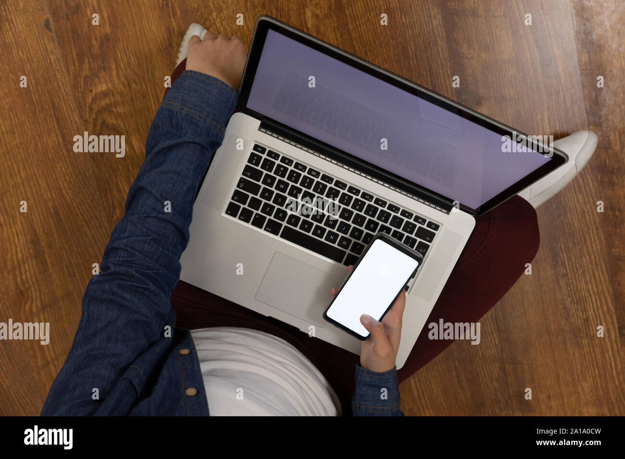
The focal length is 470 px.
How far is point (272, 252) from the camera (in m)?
0.616
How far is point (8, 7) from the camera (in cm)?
77.1
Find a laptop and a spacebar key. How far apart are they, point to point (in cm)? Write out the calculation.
Laptop: pixel (343, 181), depth ≈ 60.8 cm
Spacebar key: pixel (312, 244), depth ≈ 61.3 cm
Offset in the image plane ≈ 9.0 cm
Depth offset = 61.3 - 60.8 = 0.5 cm
Straight-line distance = sqrt(offset in the image plane^2 + depth offset^2) = sqrt(9.0^2 + 0.5^2) = 9.0 cm
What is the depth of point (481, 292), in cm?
67.0
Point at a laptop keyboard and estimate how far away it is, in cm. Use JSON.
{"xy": [320, 209], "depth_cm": 60.8}
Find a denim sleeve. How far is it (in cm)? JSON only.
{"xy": [144, 245], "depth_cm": 54.3}
